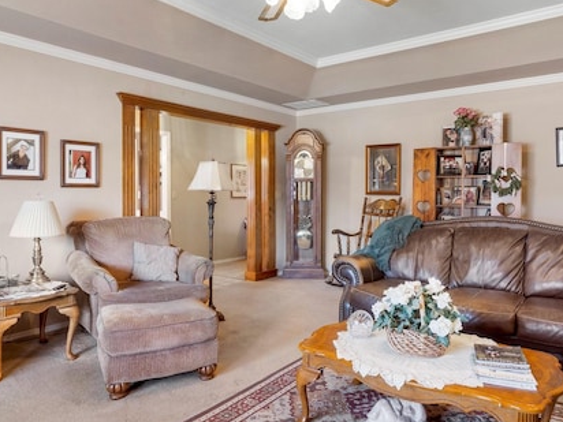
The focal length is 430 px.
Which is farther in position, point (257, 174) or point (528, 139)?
point (257, 174)

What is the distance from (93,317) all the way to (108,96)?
2.18 m

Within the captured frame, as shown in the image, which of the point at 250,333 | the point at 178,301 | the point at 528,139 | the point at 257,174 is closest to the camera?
the point at 178,301

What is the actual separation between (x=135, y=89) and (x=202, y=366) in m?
2.99

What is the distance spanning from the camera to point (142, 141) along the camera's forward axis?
4.73 meters

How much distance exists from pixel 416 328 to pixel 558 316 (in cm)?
130

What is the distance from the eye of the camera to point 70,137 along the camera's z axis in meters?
4.06

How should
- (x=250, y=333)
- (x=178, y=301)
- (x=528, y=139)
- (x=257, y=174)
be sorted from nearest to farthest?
(x=178, y=301), (x=250, y=333), (x=528, y=139), (x=257, y=174)

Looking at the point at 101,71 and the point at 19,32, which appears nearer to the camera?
the point at 19,32

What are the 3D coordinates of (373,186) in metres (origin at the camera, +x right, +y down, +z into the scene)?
(1.28, -0.34, 5.95)

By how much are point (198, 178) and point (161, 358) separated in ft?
6.66

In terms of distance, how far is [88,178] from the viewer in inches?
166

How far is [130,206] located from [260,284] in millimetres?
2099

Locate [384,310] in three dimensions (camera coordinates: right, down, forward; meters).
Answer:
(0.51, 0.49, 2.14)

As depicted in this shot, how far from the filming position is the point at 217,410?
2.48 m

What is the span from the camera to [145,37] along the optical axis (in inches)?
151

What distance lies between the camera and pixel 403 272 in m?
3.81

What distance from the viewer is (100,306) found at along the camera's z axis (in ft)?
10.4

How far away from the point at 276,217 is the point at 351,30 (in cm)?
293

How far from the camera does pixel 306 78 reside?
5.52 meters

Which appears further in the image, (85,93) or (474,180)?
(474,180)

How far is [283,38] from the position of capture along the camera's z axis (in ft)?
15.3

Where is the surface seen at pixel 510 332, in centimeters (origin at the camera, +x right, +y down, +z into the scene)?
(151, 80, 280)
